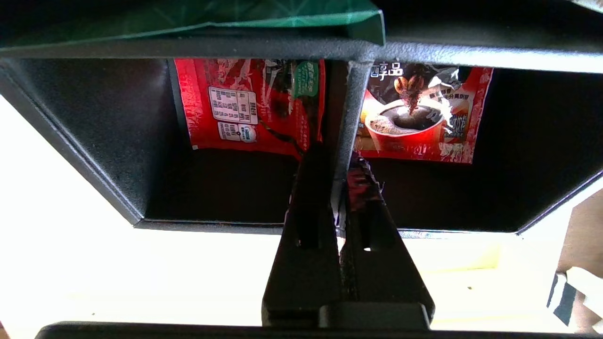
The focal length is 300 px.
the spot at pixel (x=228, y=269) camera range ... 13.9 inches
the spot at pixel (x=582, y=309) compared to the spot at pixel (x=502, y=257), nearer ... the spot at pixel (x=502, y=257)
the spot at pixel (x=468, y=253) vs the spot at pixel (x=574, y=322) closest ... the spot at pixel (x=468, y=253)
measured depth of the spot at pixel (x=163, y=278) ... 14.2 inches
straight-line distance the spot at pixel (x=502, y=257) to the spot at pixel (x=228, y=269) ... 12.9 inches
Euclidean the spot at pixel (x=103, y=285)–the spot at pixel (x=574, y=322) ... 40.2 inches
depth reading for the spot at pixel (x=103, y=285) ... 14.2 inches
line length the spot at pixel (x=582, y=309) to the spot at pixel (x=163, y=278) ... 37.6 inches
